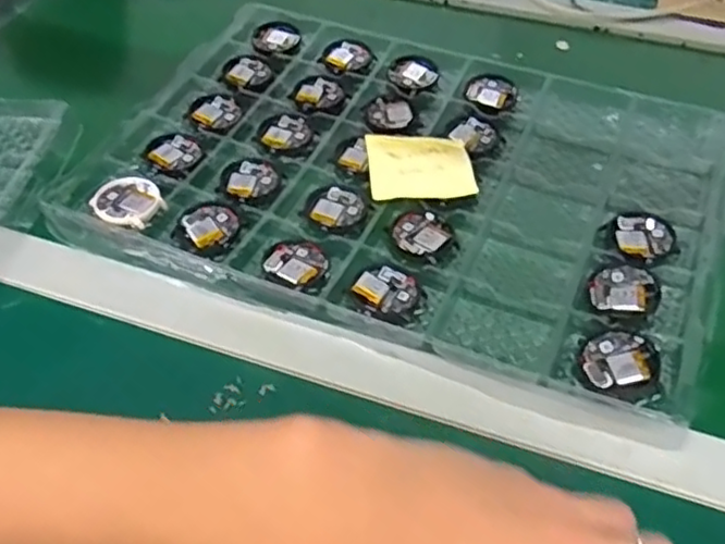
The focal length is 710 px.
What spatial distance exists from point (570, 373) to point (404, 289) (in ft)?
0.373

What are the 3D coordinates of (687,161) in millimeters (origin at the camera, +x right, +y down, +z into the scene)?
(251, -85, 548)

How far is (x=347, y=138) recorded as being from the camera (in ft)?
1.842

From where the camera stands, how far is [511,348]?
436 millimetres

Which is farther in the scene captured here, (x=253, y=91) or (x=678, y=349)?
(x=253, y=91)

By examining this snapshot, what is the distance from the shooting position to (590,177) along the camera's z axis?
0.542 m

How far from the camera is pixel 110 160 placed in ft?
1.750

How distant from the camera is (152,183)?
52.8 cm

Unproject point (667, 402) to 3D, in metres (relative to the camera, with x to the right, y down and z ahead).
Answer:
(0.174, 0.074, 0.409)

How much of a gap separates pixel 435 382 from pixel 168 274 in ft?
0.627

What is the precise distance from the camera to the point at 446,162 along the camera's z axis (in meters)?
0.531

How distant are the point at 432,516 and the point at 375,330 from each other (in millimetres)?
207

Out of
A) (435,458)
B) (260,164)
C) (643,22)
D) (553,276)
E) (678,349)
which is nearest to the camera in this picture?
(435,458)

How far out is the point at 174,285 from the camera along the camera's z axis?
0.464 m

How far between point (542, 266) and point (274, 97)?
0.268 meters

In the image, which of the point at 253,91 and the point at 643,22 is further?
the point at 643,22

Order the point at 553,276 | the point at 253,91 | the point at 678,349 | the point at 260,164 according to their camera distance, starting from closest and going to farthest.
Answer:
the point at 678,349 → the point at 553,276 → the point at 260,164 → the point at 253,91

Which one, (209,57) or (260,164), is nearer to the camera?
(260,164)

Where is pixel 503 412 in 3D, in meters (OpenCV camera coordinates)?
(0.080, 0.079, 0.405)

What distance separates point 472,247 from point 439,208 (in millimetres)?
40

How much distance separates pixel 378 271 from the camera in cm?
46.8

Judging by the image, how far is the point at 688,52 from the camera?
0.656 meters

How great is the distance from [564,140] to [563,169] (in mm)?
34
